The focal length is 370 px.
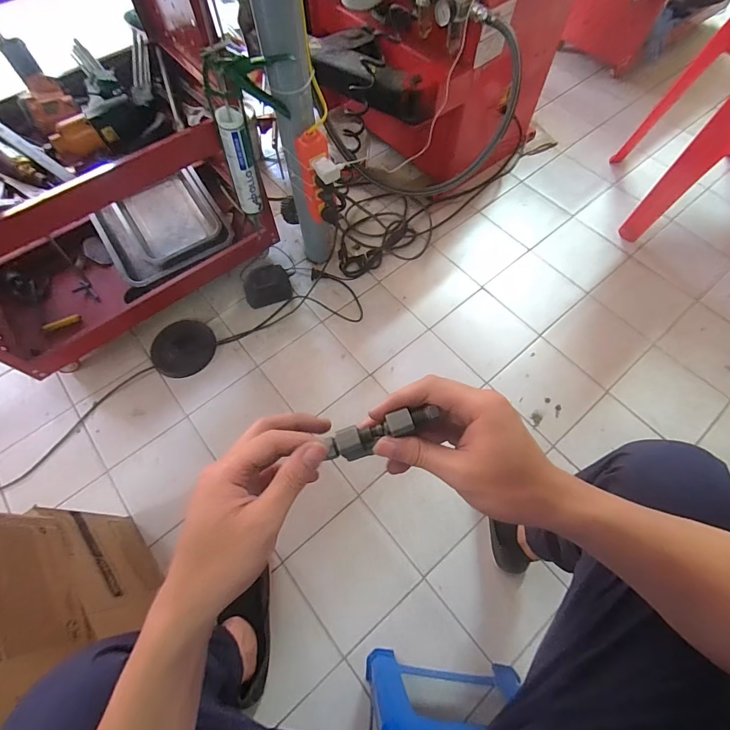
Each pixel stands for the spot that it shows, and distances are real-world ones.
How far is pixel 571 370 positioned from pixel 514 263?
1.108ft

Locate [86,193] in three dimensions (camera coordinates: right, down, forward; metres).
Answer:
(-0.675, -0.416, 0.907)

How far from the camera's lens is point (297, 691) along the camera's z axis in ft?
2.112

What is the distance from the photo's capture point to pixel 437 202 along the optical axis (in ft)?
3.652

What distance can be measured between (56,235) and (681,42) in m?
2.183

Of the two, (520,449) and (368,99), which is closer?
(520,449)

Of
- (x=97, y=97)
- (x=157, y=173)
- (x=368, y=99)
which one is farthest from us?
(x=157, y=173)

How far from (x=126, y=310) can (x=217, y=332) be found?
211 mm

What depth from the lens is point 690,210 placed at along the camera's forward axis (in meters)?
1.080

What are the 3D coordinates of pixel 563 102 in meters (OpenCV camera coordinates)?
(0.658, -0.872, 1.242)

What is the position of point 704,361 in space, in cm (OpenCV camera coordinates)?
(81.6, -0.8, 90.0)

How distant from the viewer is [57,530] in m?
0.549

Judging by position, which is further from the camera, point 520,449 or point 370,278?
point 370,278

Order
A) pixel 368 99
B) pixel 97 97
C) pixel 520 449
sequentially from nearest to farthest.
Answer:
pixel 520 449 → pixel 97 97 → pixel 368 99

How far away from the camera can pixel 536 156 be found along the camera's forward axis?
1.185 m

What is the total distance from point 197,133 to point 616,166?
1.234 m

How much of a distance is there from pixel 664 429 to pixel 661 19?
1.270 metres

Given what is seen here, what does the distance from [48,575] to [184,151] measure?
0.981 m

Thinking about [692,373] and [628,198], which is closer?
[692,373]

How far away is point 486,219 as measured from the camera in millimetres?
1101

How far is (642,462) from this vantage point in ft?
1.148

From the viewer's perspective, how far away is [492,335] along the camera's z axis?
0.952m

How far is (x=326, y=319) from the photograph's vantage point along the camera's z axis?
3.181 feet
